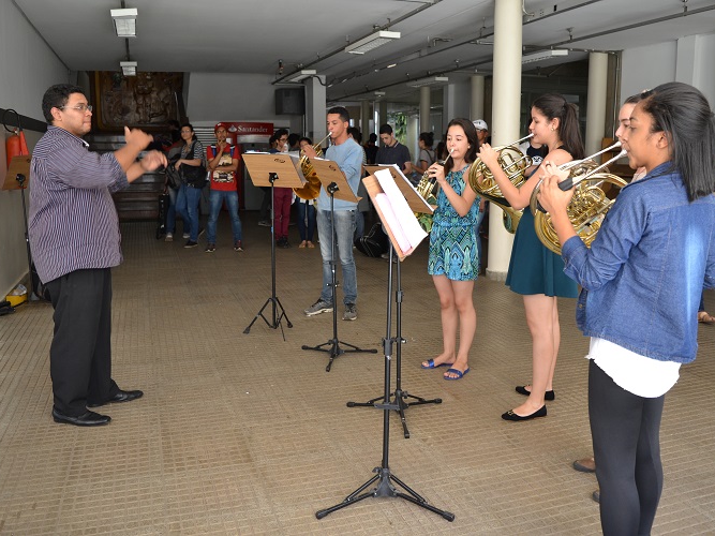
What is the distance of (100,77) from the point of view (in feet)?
53.8

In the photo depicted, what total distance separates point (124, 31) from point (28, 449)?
6.40 m

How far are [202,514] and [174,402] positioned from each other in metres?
1.30

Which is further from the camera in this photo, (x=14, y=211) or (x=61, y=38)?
(x=61, y=38)

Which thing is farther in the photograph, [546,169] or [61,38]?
[61,38]

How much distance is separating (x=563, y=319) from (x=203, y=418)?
330cm

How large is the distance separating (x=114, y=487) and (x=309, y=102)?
13146mm

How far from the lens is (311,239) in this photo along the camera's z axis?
34.3ft

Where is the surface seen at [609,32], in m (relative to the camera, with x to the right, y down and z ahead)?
(3.54, -3.31, 9.71)

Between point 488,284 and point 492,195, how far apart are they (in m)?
3.68

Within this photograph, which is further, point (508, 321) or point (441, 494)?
point (508, 321)

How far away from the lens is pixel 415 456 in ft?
10.7

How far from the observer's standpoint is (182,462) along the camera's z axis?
126 inches

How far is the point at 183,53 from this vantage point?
39.2ft

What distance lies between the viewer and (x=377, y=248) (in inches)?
355

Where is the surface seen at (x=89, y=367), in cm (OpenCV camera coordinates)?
(-142, 52, 366)

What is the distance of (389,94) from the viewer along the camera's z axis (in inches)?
817

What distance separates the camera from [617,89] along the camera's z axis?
11.8m

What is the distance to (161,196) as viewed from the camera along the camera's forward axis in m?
11.4

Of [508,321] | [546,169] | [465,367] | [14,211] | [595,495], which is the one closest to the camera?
[546,169]

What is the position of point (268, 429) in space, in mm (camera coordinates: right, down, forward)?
(-459, 833, 3574)

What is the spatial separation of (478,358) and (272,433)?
1755 mm

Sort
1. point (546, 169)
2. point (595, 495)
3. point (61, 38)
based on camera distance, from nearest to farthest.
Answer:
point (546, 169), point (595, 495), point (61, 38)
